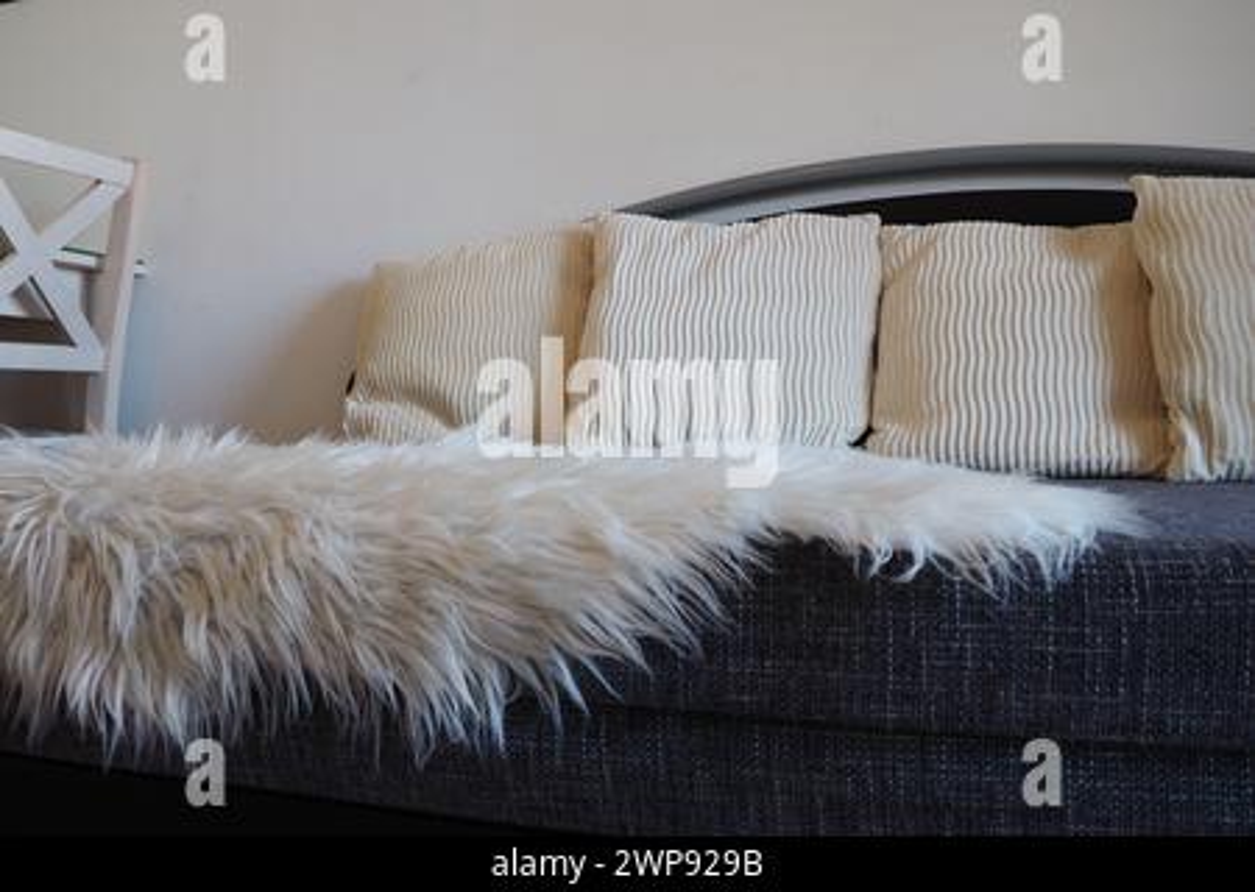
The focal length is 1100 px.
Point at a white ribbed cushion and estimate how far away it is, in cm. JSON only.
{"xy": [746, 308], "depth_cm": 152.8}
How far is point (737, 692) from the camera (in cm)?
97.5
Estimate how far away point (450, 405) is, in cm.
160.7
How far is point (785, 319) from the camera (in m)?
1.52
